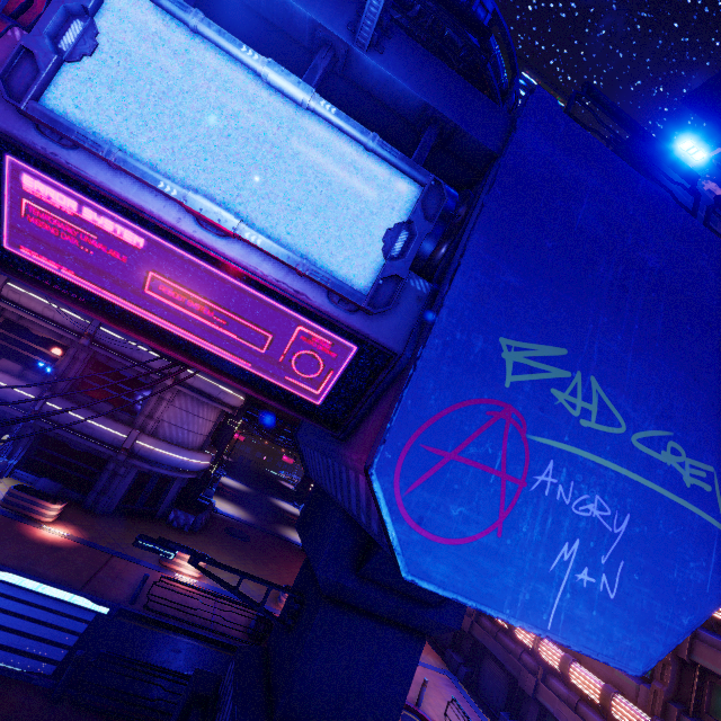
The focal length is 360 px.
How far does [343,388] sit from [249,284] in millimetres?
1601

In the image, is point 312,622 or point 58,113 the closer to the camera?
point 58,113

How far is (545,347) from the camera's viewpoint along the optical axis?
4.25m

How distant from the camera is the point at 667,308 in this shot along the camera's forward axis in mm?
4973

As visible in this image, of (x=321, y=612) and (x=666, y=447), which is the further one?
(x=321, y=612)

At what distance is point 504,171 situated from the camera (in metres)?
4.44

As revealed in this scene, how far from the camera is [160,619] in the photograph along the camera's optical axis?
44.7 ft

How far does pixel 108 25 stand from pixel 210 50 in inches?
32.8

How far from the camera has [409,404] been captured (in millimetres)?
3629

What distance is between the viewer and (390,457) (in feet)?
11.5

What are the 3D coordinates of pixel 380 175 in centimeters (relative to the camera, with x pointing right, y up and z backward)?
(20, 190, -370)

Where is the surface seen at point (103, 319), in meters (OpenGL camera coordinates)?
(-2.89, 0.46, -4.05)

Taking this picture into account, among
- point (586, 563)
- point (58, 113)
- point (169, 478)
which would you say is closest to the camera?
point (58, 113)

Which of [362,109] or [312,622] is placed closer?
[362,109]

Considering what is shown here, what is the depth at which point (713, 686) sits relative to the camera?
12.2 m

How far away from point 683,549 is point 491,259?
4274 millimetres

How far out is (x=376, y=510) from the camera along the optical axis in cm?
382

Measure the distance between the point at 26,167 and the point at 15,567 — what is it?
15.9 metres

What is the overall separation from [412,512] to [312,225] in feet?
9.71

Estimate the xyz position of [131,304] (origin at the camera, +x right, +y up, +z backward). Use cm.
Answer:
(-257, 63, -404)

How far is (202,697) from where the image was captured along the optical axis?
7379mm

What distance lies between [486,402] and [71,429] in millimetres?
23500

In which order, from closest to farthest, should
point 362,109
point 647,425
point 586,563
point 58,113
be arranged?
point 58,113 < point 586,563 < point 647,425 < point 362,109
